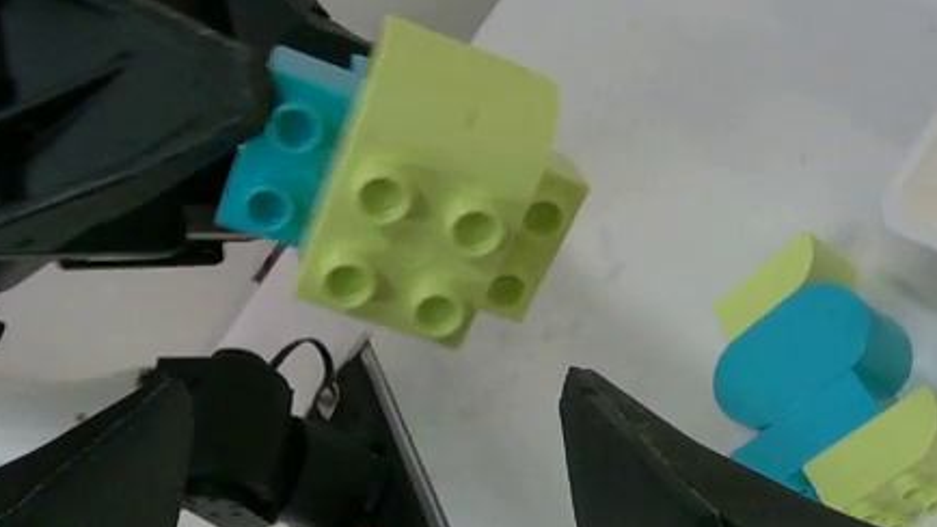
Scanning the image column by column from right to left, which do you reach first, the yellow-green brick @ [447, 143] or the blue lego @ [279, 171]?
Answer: the yellow-green brick
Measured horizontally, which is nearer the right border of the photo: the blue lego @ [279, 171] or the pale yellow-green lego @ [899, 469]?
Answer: the pale yellow-green lego
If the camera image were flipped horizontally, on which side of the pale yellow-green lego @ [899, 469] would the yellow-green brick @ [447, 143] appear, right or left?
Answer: right
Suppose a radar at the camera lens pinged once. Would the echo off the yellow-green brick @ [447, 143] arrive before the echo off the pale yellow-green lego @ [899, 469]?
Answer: yes
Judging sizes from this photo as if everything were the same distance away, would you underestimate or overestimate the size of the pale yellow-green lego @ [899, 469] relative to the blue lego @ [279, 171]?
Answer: underestimate
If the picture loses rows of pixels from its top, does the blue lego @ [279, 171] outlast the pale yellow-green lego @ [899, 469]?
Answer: no
